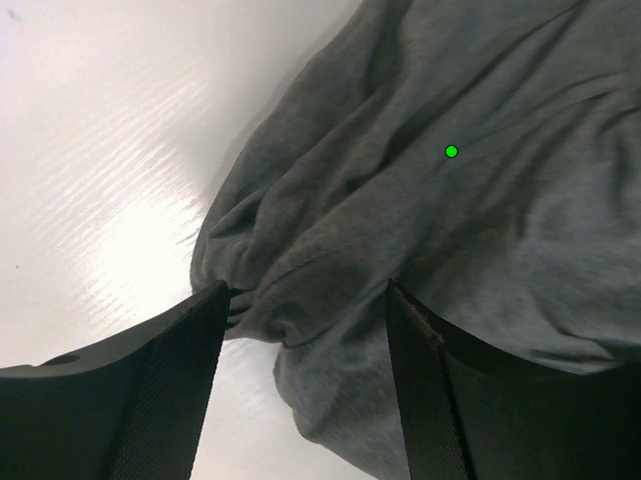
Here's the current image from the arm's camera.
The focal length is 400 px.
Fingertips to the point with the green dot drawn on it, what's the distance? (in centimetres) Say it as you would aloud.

Eight centimetres.

